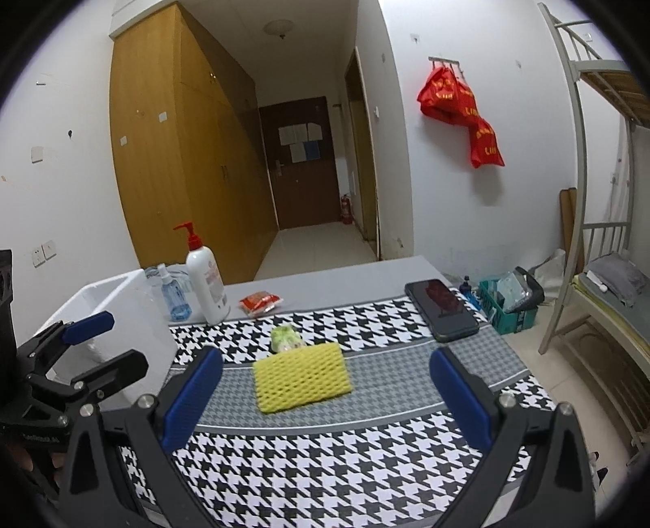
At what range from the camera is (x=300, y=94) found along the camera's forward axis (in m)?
3.045

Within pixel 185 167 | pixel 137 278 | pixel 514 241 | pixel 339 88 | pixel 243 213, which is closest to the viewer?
pixel 137 278

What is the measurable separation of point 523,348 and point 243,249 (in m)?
2.353

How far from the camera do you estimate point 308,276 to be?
57.6 centimetres

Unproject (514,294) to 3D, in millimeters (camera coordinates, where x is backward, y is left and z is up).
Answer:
(-1213, -1166, -113)

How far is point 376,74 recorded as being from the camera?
1.232 metres

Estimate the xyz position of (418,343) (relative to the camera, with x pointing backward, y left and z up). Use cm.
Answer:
(-33.1, -13.3, -9.6)

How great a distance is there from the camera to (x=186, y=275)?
133.4 cm

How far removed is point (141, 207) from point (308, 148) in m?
2.807

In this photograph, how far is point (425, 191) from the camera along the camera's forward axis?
1222 mm

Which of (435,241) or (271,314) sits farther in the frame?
(435,241)

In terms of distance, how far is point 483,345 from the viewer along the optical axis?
29.5 centimetres

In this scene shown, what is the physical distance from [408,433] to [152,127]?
180.5 centimetres

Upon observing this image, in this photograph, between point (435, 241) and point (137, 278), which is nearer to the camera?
point (137, 278)

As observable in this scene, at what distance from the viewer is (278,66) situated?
254.7cm

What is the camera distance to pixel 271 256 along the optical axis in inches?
115.58

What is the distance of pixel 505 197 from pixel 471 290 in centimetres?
66.1
